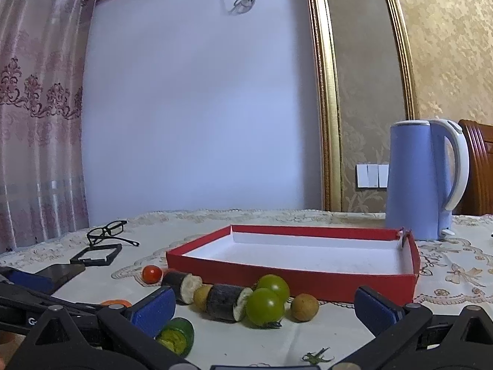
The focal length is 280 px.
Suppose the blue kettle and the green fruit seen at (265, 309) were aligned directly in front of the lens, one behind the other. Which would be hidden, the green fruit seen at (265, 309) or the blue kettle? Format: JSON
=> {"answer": "the blue kettle"}
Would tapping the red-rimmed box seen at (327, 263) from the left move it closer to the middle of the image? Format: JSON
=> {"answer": "no"}
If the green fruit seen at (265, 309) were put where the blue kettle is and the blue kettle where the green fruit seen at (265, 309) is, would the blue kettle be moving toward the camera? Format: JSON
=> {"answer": "yes"}
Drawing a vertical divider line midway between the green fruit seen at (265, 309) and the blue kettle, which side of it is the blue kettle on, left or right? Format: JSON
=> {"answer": "right"}
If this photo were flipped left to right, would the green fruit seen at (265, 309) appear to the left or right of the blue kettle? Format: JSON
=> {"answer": "right"}
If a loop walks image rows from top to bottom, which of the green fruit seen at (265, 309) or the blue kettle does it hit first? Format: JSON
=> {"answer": "the blue kettle"}
